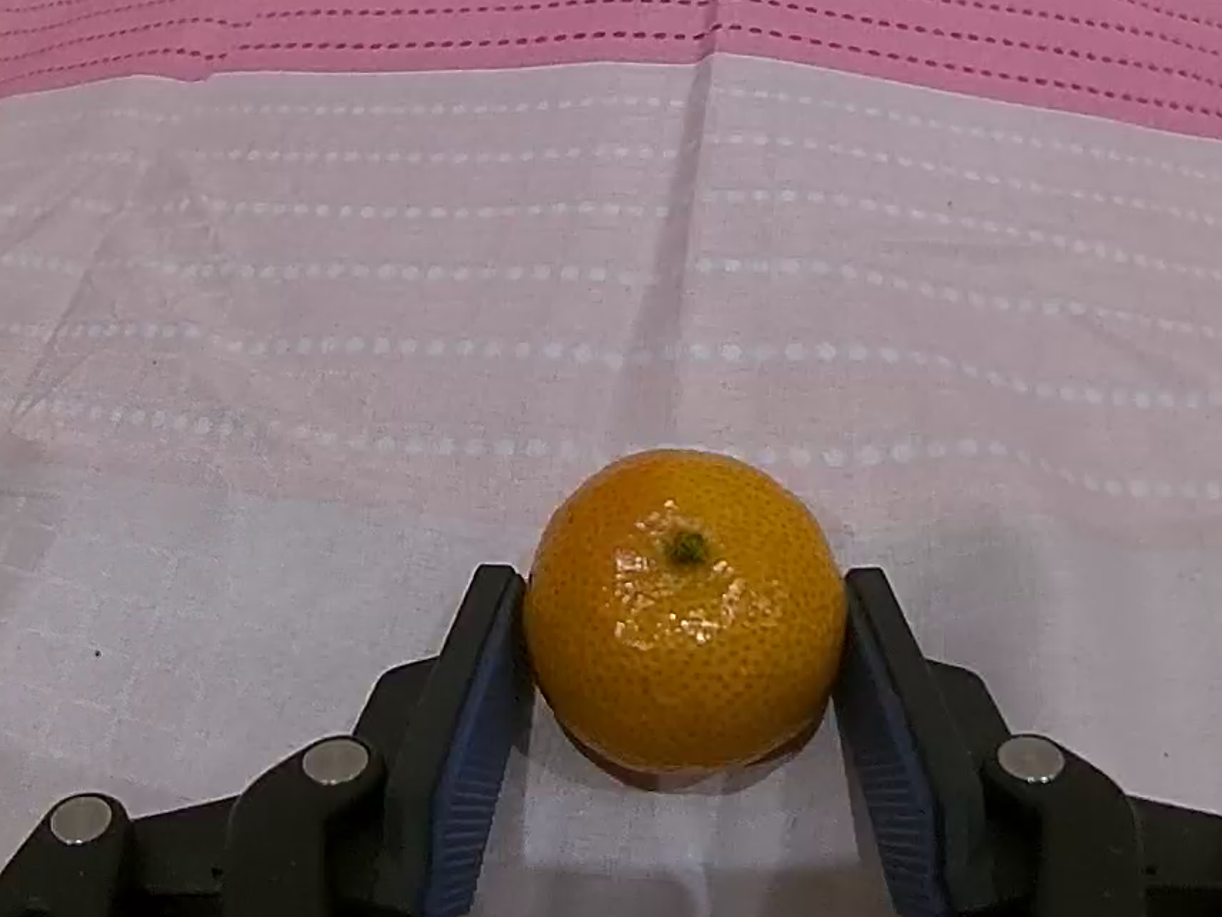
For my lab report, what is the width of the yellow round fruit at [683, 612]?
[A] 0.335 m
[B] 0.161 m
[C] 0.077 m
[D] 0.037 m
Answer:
D
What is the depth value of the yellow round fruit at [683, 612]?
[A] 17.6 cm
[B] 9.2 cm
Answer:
B
